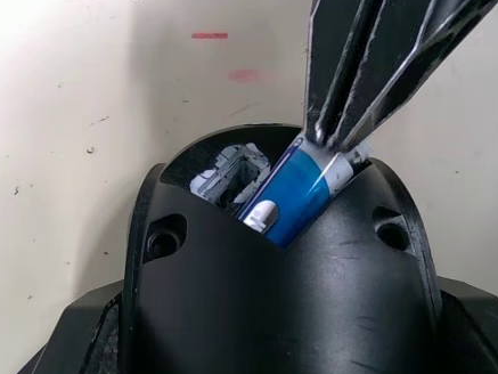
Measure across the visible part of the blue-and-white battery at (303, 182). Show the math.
Real size ~ 1.2 cm
Edges: (278, 163), (329, 202)
Size in pixels = sqrt((329 - 278)**2 + (202 - 163)**2) = 64 px
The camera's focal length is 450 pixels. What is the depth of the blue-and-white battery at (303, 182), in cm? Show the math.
Depth = focal length * real size / size in pixels = 450 * 1.2 / 64 = 8.4 cm
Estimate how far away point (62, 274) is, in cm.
11.4
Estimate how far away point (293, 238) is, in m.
0.081
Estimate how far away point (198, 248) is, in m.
0.081
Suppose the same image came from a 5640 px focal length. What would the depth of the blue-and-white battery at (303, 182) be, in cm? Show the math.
Depth = focal length * real size / size in pixels = 5640 * 1.2 / 64 = 105.8 cm
